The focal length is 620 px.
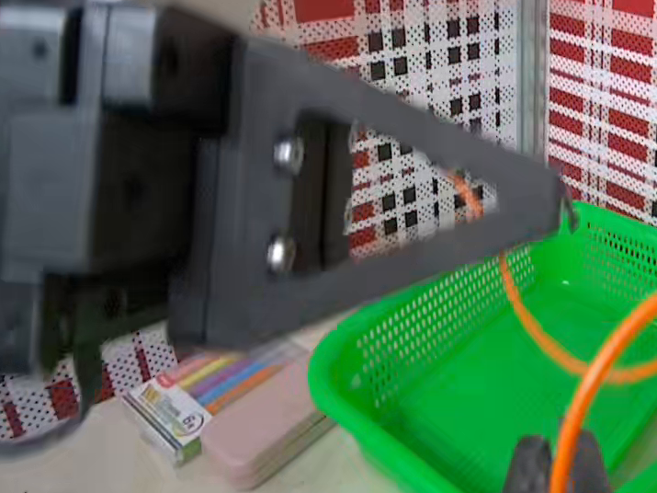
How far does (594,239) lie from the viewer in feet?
2.238

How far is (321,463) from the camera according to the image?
60.5 centimetres

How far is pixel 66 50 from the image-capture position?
0.135 meters

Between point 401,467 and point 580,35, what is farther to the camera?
point 580,35

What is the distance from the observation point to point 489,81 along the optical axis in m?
0.829

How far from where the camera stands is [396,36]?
750mm

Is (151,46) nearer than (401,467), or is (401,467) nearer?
(151,46)

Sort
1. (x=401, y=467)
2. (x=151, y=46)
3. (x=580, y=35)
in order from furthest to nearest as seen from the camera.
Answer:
(x=580, y=35) → (x=401, y=467) → (x=151, y=46)

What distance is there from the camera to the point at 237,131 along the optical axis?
149 mm

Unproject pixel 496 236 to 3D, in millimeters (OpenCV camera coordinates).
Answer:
(40, -2, 146)

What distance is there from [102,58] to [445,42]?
705 mm

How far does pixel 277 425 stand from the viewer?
0.609 meters

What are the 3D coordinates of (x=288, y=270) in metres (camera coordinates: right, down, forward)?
(-0.007, 0.004, 0.153)

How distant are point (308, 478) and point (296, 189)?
0.481 m

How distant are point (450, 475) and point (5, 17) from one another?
19.82 inches

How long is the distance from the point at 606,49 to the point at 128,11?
70.9cm

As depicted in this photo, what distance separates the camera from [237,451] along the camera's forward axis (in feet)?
1.959

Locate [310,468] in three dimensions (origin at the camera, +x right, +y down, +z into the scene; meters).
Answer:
(-0.005, 0.174, 0.603)

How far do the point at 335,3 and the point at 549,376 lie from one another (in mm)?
447

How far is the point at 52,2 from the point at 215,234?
5.2 centimetres

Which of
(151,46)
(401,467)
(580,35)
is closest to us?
(151,46)

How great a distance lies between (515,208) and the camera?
0.145 m
